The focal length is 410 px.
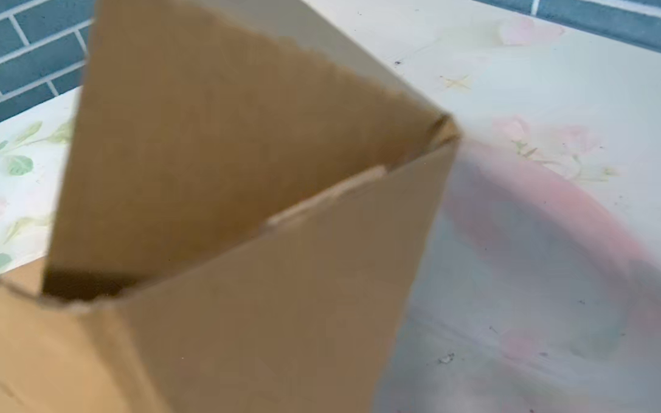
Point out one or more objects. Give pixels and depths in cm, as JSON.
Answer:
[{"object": "paper box", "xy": [224, 116], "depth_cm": 4.5}]

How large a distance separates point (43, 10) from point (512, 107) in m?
0.532

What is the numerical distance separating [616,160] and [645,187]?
2.5 centimetres

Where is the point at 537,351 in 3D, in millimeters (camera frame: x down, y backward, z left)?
(64, -210, -92)

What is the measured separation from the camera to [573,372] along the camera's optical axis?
0.203 m

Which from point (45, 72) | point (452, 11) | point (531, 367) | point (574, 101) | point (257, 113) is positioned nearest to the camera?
point (257, 113)

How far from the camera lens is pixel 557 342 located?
0.213 meters

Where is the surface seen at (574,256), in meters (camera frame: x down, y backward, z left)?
(0.026, -0.247, -0.124)

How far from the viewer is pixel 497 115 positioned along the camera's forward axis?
340 mm

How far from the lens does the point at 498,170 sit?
299 millimetres

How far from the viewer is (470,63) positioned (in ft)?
1.294

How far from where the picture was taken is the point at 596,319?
221 millimetres

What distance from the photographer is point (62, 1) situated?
478mm

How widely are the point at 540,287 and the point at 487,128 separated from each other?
131mm

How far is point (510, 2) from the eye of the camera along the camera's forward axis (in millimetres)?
496

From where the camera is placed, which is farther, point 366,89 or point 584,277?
point 584,277

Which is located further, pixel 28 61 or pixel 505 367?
pixel 28 61

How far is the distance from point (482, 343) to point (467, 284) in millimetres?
34
